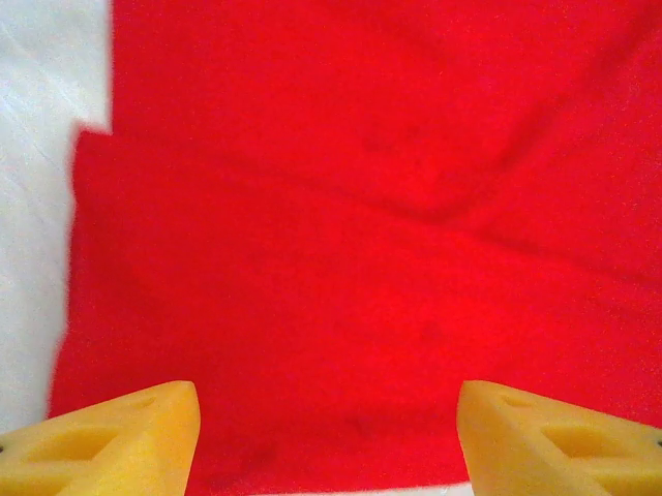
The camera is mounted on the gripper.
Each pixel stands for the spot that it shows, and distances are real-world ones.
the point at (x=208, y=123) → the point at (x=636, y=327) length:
29.0 centimetres.
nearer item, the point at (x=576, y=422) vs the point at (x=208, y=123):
The point at (x=576, y=422).
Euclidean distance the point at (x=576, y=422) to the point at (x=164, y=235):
14.0 centimetres.
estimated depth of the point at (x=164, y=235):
15.5 centimetres.
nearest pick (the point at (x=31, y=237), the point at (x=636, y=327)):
The point at (x=31, y=237).
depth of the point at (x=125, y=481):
6.2 centimetres.
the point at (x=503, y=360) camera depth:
22.0 centimetres.
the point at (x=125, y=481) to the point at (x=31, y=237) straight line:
11.5 centimetres.
